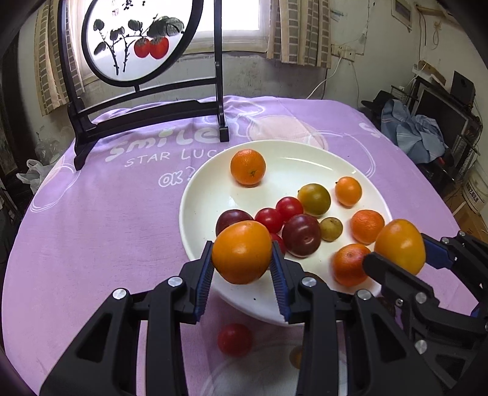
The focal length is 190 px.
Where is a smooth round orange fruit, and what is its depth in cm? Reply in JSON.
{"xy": [241, 252], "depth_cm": 9.6}
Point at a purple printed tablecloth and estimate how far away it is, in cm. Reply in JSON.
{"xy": [91, 213], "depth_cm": 21.4}
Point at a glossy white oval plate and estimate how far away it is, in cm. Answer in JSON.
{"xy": [198, 213], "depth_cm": 20.1}
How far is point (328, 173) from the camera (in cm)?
26.0
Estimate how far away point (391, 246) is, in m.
0.08
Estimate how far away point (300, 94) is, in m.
0.94
